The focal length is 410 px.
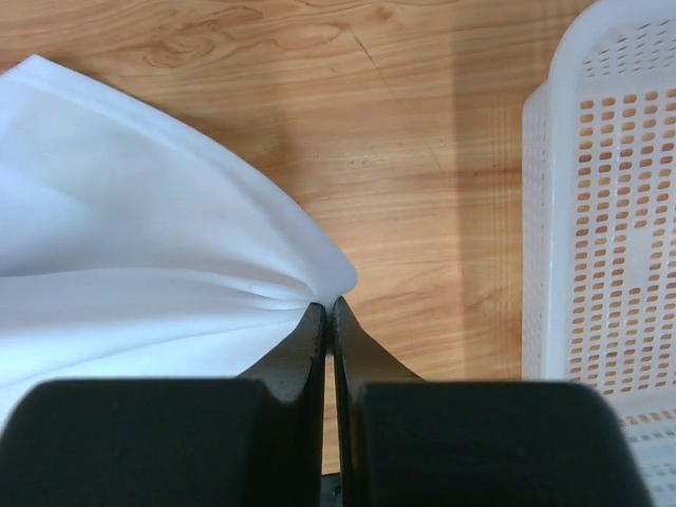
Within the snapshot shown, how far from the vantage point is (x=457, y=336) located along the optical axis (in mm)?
342

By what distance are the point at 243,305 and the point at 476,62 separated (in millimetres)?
228

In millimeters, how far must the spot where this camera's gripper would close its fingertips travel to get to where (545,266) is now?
134

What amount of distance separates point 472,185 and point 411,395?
0.298 m

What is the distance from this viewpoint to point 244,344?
8.47 inches

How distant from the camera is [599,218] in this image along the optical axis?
1.036 feet

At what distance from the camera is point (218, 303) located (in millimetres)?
208

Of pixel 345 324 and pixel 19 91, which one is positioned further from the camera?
pixel 19 91

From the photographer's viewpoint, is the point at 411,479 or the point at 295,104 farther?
the point at 295,104

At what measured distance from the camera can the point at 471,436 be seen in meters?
0.030

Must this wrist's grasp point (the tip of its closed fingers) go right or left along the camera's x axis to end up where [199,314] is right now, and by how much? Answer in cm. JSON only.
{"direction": "left", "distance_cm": 6.9}

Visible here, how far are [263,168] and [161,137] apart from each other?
0.229 feet

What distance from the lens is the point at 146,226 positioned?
0.274m

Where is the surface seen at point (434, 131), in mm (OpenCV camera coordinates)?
(73, -86, 293)

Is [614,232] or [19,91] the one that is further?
[614,232]

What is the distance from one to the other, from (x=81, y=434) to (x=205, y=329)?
0.192 meters

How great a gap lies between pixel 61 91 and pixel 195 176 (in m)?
0.106

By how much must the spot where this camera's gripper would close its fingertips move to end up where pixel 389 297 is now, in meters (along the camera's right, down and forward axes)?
(0.046, 0.016, 0.178)

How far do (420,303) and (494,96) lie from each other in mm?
164

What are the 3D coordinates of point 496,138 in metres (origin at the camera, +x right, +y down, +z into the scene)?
(0.120, -0.083, 0.298)

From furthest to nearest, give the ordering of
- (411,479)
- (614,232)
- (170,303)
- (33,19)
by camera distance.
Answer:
(614,232), (33,19), (170,303), (411,479)

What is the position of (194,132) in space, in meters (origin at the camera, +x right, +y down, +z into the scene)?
(-0.092, -0.079, 0.270)

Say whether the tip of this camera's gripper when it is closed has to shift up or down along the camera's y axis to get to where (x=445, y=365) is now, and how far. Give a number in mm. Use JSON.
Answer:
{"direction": "down", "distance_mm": 77}

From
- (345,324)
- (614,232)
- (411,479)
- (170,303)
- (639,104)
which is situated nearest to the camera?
(411,479)

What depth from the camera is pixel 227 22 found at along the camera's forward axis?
0.264 metres

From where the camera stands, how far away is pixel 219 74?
0.895ft

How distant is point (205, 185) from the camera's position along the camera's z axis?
25.5cm
